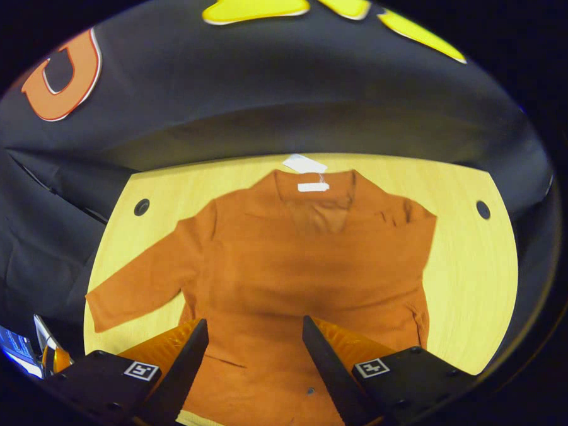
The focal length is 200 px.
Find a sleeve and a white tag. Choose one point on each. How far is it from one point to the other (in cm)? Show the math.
Sleeve: pixel (146, 283), depth ≈ 36.2 cm
White tag: pixel (306, 186), depth ≈ 37.2 cm
Difference across the image ≈ 38.8 cm
Depth difference = 37.2 - 36.2 = 1.0 cm
Distance = sqrt(difference across the image^2 + depth difference^2) = sqrt(38.8^2 + 1.0^2) = 38.8 cm
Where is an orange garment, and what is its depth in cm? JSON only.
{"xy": [284, 253], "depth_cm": 31.7}
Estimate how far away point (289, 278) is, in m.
0.30
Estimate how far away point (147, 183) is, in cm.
52.5
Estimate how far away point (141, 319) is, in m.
0.34
